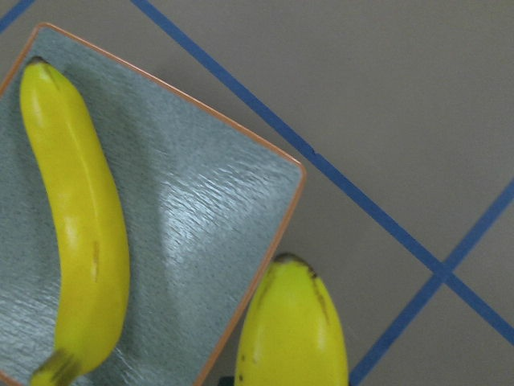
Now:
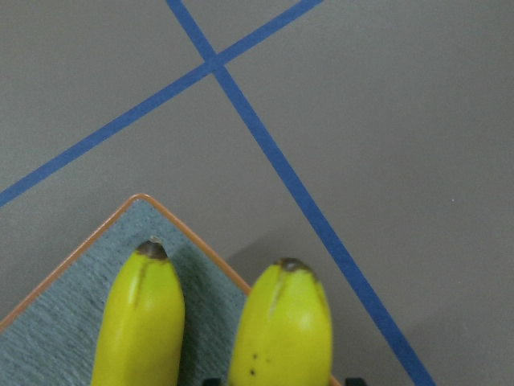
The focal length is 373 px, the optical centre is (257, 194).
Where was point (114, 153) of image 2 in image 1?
[19, 39]
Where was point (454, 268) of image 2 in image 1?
[294, 57]
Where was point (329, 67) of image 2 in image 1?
out of view
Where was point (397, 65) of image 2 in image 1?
out of view
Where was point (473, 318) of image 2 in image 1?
[313, 86]
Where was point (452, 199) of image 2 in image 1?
[284, 12]
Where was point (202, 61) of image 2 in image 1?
out of view
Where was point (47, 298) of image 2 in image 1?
out of view
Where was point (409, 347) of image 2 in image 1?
[276, 116]
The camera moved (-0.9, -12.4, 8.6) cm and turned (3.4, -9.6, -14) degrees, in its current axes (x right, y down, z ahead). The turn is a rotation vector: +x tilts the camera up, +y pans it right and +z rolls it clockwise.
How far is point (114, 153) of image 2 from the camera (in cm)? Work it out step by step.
Match in image 1: (19, 39)
Lens distortion: small
With the camera's turn undone = (19, 39) rotated by (-3.4, 9.6, 14) degrees = (139, 35)
Parallax in y = 35 - 153 = -118 px
Pixels from centre = 35 - 194 = -159 px
Depth = (focal length * move down - pixels from centre * move ahead) / parallax = (373 * (-12.4) - (-159) * 8.6) / (-118) = (-4625.2 - (-1367.4)) / (-118) = -3257.8 / (-118) = 27.6 cm
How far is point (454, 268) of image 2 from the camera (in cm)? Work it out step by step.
Match in image 1: (294, 57)
Lens distortion: small
With the camera's turn undone = (294, 57) rotated by (-3.4, 9.6, 14) degrees = (387, 98)
Parallax in y = 98 - 268 = -170 px
Pixels from centre = 98 - 194 = -96 px
Depth = (focal length * move down - pixels from centre * move ahead) / parallax = (373 * (-12.4) - (-96) * 8.6) / (-170) = (-4625.2 - (-825.6)) / (-170) = -3799.6 / (-170) = 22.4 cm
